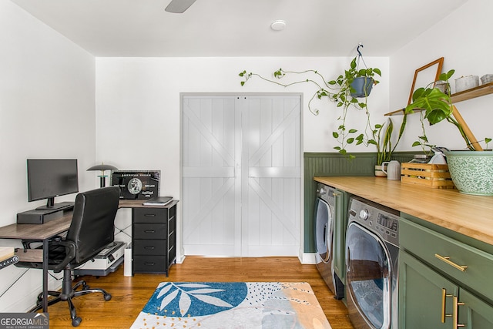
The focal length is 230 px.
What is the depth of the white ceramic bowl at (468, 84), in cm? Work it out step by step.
Edges: (454, 85), (479, 79)
Real size ~ 17.7 cm
Size in the image = sqrt((479 - 454)**2 + (85 - 79)**2) = 26 px
Depth = focal length * real size / size in the image = 230 * 17.7 / 26 = 156.6 cm
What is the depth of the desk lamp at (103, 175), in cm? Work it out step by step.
Edges: (99, 183), (118, 168)
Real size ~ 27.2 cm
Size in the image = sqrt((118 - 99)**2 + (183 - 168)**2) = 24 px
Depth = focal length * real size / size in the image = 230 * 27.2 / 24 = 260.7 cm
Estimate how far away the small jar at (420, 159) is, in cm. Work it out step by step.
Edges: (409, 161), (427, 161)
Real size ~ 15.4 cm
Size in the image = 427 - 409 = 18 px
Depth = focal length * real size / size in the image = 230 * 15.4 / 18 = 196.8 cm
